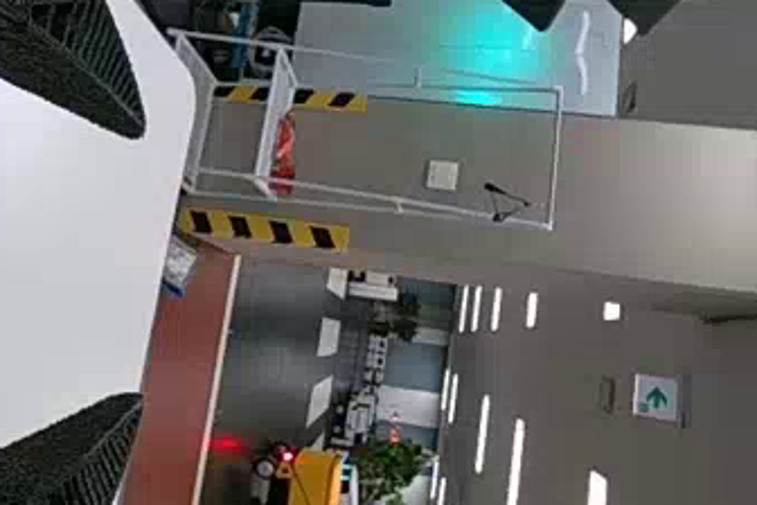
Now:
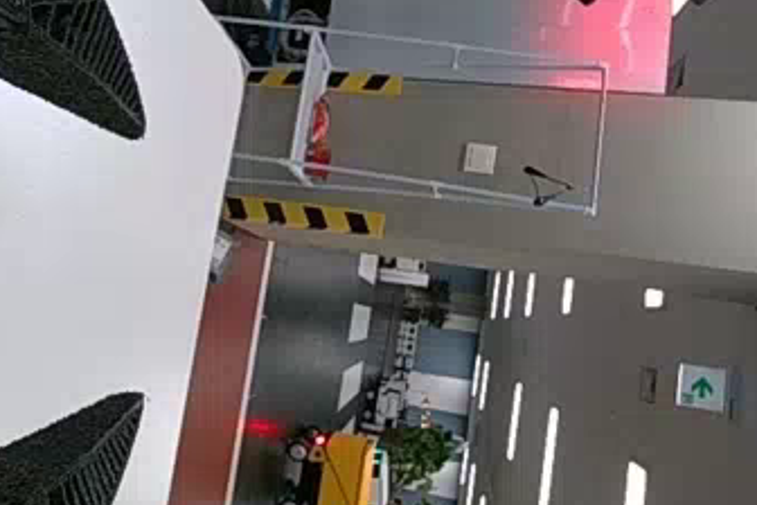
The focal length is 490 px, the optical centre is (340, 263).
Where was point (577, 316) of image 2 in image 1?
[542, 329]
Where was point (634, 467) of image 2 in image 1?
[595, 477]
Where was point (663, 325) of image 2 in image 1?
[621, 337]
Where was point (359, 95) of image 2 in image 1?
[325, 112]
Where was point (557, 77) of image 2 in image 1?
[514, 98]
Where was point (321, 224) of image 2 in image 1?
[286, 238]
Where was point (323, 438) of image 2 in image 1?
[291, 454]
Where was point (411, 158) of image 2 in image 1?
[375, 174]
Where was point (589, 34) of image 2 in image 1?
[543, 59]
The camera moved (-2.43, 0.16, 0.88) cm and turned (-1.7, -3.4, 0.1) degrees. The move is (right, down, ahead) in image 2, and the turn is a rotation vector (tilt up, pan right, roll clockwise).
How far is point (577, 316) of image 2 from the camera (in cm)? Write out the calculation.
In image 1: (542, 329)
Lens distortion: small
Corrected for the turn = (542, 329) rotated by (1.7, 3.4, -0.1) degrees = (576, 315)
Shift in x = 576 - 577 = -1 px, too small to triangulate
Estimated depth ~ 559.4 cm
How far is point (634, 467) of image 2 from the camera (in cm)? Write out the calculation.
In image 1: (595, 477)
Lens distortion: small
Corrected for the turn = (595, 477) rotated by (1.7, 3.4, -0.1) degrees = (630, 466)
Shift in x = 630 - 634 = -4 px, too small to triangulate
Estimated depth ~ 355.3 cm
